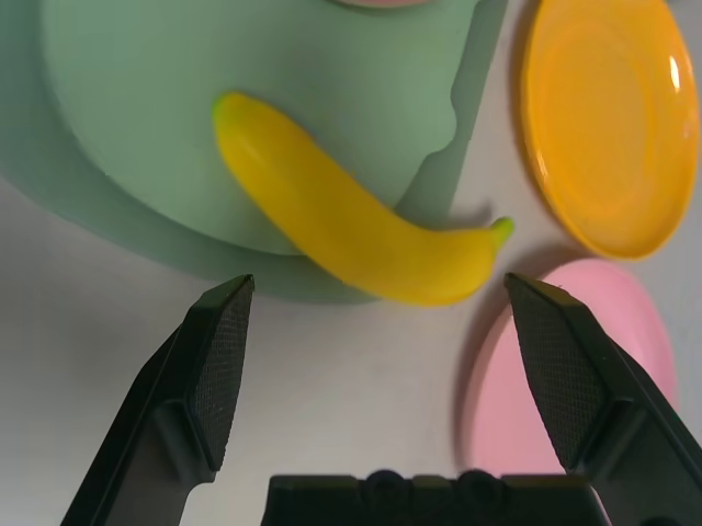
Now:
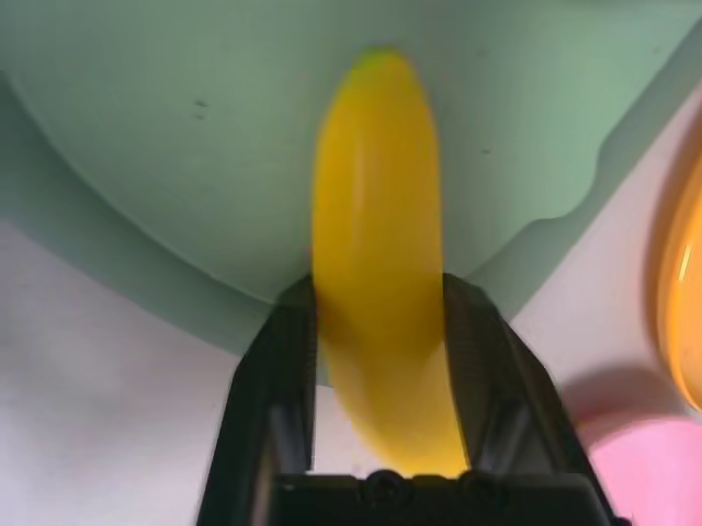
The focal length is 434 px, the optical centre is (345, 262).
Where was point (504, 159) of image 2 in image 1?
[390, 120]
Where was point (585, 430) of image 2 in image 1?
hidden
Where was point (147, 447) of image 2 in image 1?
hidden
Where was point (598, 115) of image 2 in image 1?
[440, 75]
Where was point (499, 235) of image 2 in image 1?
[409, 172]
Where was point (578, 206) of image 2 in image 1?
[454, 138]
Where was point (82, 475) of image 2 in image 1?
hidden
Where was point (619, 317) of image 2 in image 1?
[521, 209]
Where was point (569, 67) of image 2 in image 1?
[407, 51]
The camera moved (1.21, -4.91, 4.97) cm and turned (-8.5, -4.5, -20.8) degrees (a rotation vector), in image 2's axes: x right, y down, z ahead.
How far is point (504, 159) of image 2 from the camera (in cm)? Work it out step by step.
In image 1: (390, 120)
Lens distortion: small
Corrected for the turn = (390, 120) rotated by (8.5, 4.5, 20.8) degrees = (491, 77)
Disparity in y = 77 - 159 = -82 px
Pixels from centre = 77 - 262 = -185 px
Depth = (focal length * move down - pixels from centre * move ahead) / disparity = (434 * (-4.91) - (-185) * 4.97) / (-82) = (-2130.94 - (-919.45)) / (-82) = -1211.49 / (-82) = 14.8 cm
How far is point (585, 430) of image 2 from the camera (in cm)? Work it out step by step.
In image 1: hidden, so can't triangulate
Estimated depth: about 20.2 cm
